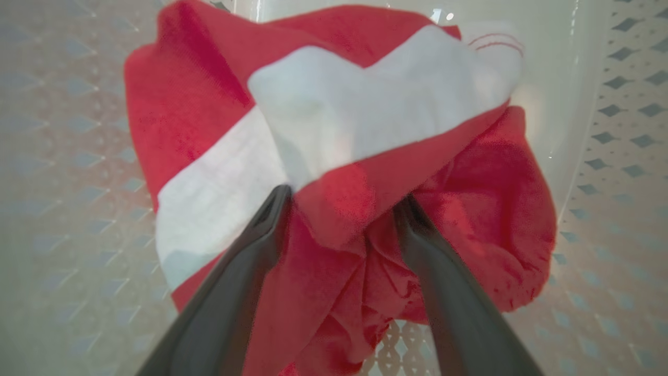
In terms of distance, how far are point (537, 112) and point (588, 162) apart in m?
0.037

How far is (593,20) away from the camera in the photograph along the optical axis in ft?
0.403

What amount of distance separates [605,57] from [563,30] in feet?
0.083

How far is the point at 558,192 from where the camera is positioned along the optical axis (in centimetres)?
14.4

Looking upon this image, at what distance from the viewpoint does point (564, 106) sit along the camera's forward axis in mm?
137

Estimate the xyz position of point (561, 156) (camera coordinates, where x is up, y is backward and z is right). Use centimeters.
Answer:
(1.3, -14.1, 12.8)

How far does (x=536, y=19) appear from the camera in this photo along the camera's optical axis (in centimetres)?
13.3

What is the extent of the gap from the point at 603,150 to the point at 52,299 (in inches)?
9.77

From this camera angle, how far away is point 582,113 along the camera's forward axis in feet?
0.433

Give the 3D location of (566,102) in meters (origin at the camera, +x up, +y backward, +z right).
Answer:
(0.043, -0.136, 0.127)

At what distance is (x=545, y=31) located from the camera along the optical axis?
5.25 inches

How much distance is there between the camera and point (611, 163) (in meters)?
0.122

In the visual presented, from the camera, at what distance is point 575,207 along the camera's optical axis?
0.453 feet

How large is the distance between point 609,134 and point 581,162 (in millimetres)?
19

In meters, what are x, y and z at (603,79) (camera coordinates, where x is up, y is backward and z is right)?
(0.051, -0.123, 0.136)

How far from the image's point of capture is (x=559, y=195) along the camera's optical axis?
14.4 centimetres

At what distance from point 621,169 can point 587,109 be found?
3.6 centimetres
